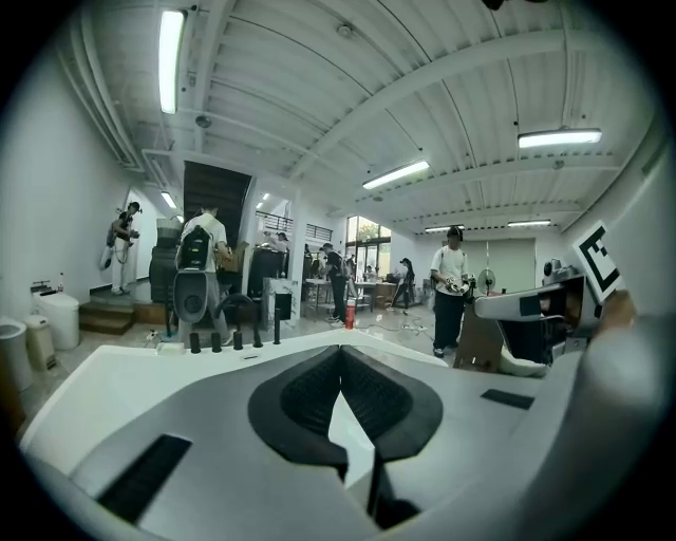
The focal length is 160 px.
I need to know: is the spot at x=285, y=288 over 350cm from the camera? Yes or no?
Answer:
No.
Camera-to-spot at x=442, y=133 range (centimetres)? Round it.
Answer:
166cm.
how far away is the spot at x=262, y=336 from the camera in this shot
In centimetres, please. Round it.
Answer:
218cm.
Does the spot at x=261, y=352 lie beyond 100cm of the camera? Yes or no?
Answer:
No.
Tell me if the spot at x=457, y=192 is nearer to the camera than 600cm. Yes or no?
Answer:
Yes.
